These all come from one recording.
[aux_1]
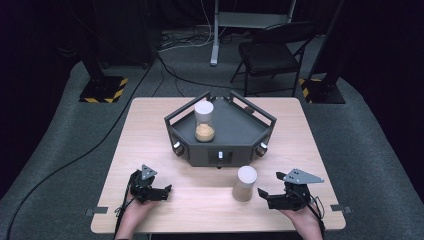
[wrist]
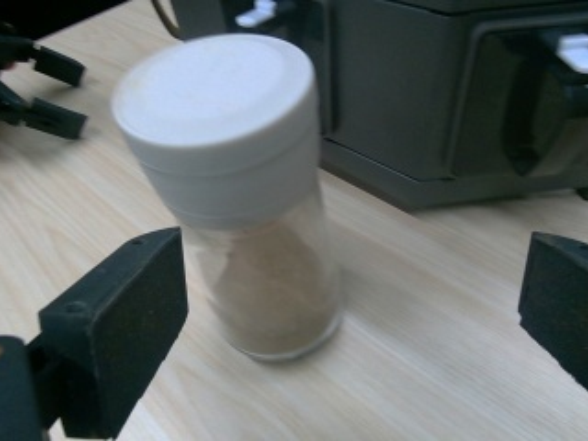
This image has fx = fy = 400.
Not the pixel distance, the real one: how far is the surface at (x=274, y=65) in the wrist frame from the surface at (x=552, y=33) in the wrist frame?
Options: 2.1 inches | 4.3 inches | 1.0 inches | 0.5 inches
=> 4.3 inches
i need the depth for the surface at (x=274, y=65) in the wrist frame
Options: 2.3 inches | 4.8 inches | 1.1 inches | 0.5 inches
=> 4.8 inches
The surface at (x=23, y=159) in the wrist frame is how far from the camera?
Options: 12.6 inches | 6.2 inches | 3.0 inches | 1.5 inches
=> 12.6 inches
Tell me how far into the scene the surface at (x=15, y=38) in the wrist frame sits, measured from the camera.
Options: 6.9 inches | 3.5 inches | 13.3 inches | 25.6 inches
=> 13.3 inches
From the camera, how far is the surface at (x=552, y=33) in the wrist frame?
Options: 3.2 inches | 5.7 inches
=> 5.7 inches
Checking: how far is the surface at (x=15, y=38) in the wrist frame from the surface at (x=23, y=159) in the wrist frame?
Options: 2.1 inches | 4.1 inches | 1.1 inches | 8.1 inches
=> 4.1 inches
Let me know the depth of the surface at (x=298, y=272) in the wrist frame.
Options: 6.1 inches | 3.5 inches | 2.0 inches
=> 6.1 inches
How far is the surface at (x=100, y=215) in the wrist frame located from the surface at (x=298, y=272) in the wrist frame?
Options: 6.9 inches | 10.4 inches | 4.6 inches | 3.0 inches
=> 6.9 inches
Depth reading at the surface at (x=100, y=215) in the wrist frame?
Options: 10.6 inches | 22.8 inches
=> 10.6 inches
